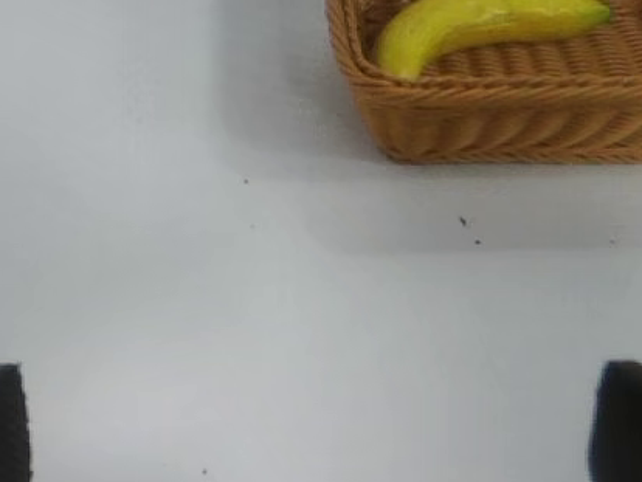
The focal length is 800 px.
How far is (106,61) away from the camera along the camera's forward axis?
443mm

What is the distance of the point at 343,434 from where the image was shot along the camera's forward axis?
32.1 centimetres

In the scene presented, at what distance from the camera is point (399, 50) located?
0.409 meters

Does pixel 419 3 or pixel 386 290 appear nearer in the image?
pixel 386 290

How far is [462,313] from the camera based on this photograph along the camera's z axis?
358 mm

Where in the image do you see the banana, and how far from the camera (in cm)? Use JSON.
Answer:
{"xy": [487, 20], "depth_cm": 43.1}

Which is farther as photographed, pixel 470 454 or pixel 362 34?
pixel 362 34

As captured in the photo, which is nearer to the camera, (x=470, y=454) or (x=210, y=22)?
(x=470, y=454)

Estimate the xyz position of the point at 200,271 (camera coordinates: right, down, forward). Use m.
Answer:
(-0.055, 0.014, 0.364)

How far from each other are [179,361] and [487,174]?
7.20 inches

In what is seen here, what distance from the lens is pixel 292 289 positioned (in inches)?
14.22

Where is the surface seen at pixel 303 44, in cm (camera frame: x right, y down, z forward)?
(-1.0, -11.4, 46.4)

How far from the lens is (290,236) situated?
1.243ft

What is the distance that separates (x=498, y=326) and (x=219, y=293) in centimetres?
12.5

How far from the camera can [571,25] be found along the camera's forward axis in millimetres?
448

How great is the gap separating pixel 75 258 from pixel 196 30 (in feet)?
0.552

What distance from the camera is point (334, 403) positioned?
12.95 inches

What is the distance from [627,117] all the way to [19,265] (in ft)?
0.922
